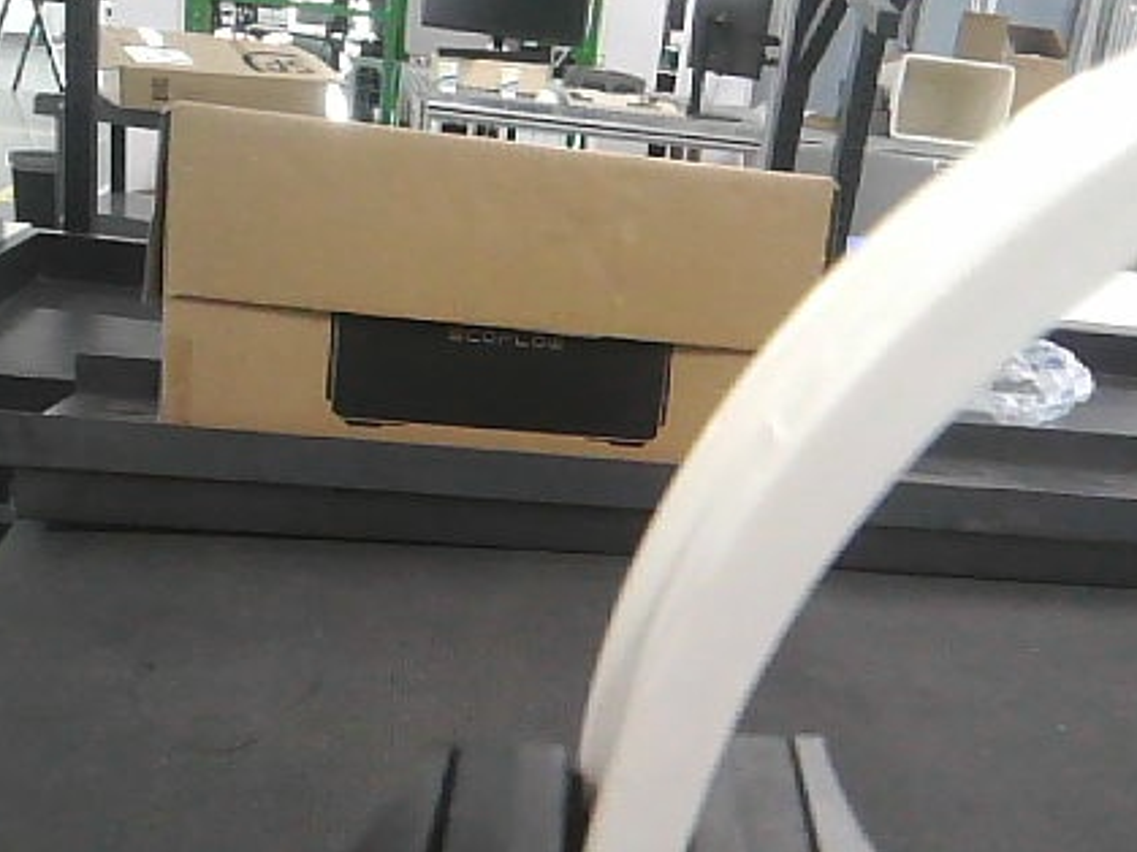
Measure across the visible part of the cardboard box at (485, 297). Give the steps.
True size ≈ 21.3 cm
Edges: (469, 445), (504, 141)
Size in the image = √((504 - 469)² + (445 - 141)²) = 306 px
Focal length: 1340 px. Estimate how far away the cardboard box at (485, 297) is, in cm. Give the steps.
Distance = focal length × true size / size in the image = 1340 × 21.3 / 306 = 93.3 cm
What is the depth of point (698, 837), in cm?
9.1
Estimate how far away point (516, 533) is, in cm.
95.9
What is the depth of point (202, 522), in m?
0.921
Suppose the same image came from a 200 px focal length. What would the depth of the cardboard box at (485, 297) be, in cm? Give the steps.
Distance = focal length × true size / size in the image = 200 × 21.3 / 306 = 13.9 cm
